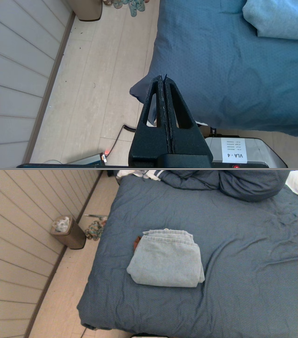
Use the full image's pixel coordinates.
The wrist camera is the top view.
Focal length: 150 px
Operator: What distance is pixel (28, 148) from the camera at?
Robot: 87.8 centimeters
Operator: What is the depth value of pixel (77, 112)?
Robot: 95.3 centimeters
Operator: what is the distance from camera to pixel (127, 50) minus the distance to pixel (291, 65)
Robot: 64.8 centimeters
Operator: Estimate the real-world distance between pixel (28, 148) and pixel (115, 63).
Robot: 71.8 centimeters
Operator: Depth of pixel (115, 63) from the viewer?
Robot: 100.0 centimeters
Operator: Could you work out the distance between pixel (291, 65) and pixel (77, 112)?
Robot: 101.7 centimeters
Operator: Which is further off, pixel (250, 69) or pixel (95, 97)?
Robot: Pixel (95, 97)
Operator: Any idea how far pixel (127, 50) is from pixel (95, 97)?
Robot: 37.1 centimeters
